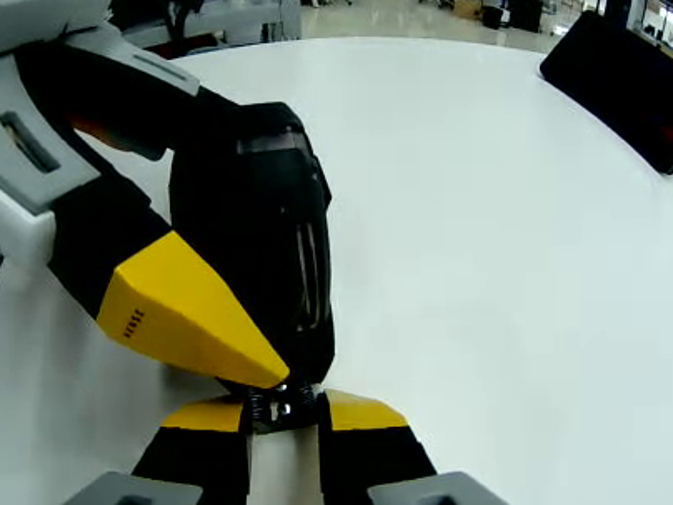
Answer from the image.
I want to know how far the point at (34, 139) is from the camera.
Answer:
approximately 63 millimetres
Which of these is closer to the viewer: the point at (538, 270) or the point at (100, 9)?
Answer:
the point at (100, 9)
depth from camera for the point at (147, 397)
Answer:
approximately 120 millimetres
Tell me which of the point at (237, 424) and the point at (225, 10) is more distant from the lens.
Answer:
the point at (225, 10)
Report the depth value at the point at (132, 467).
Answer:
approximately 100 millimetres
